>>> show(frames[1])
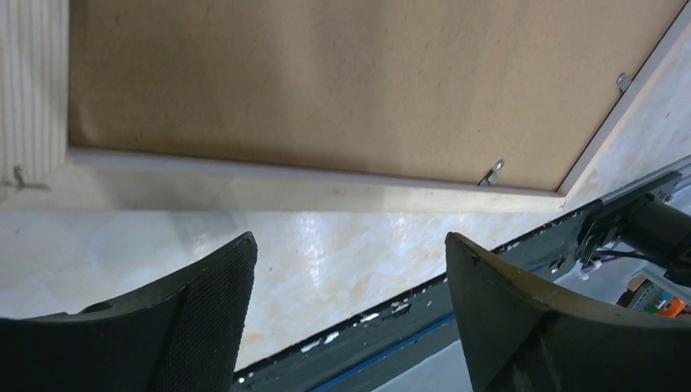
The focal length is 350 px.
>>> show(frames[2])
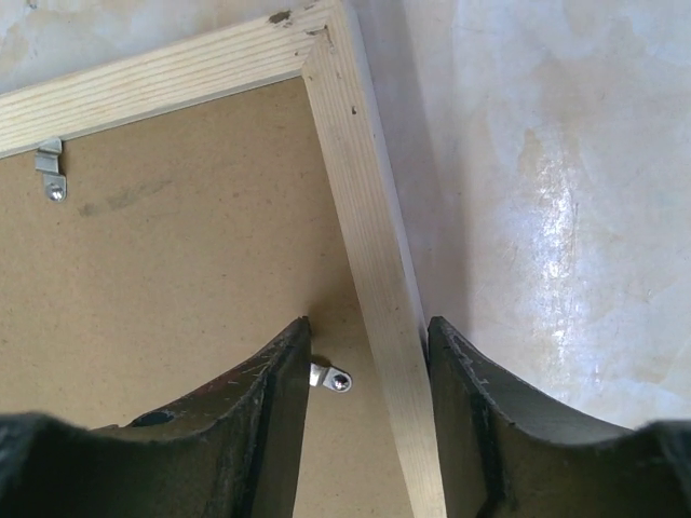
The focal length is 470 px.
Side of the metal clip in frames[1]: right.
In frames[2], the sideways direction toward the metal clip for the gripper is left.
